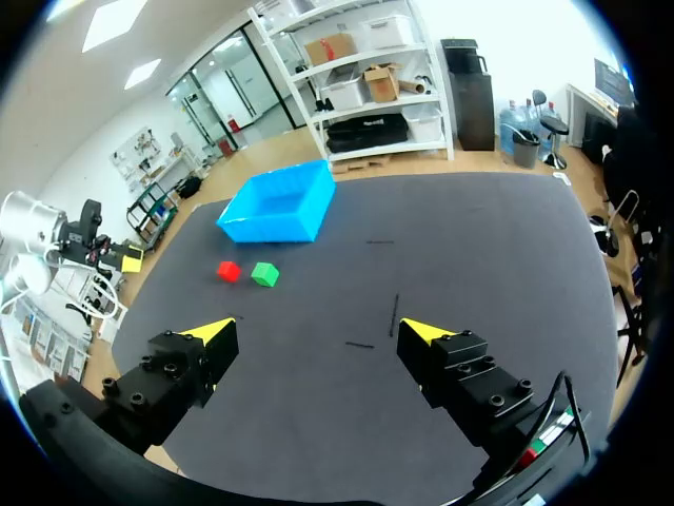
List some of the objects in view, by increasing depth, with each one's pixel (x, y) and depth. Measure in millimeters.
1. green cube: [264, 274]; 357 mm
2. red cube: [229, 271]; 406 mm
3. blue plastic bin: [291, 203]; 517 mm
4. cardboard box: [383, 84]; 1217 mm
5. white metal shelf: [405, 98]; 1258 mm
6. white plastic storage box: [345, 88]; 1312 mm
7. white plastic storage box: [423, 121]; 1381 mm
8. white metal shelf: [410, 146]; 1574 mm
9. black bag: [352, 134]; 1757 mm
10. black bag: [190, 186]; 3541 mm

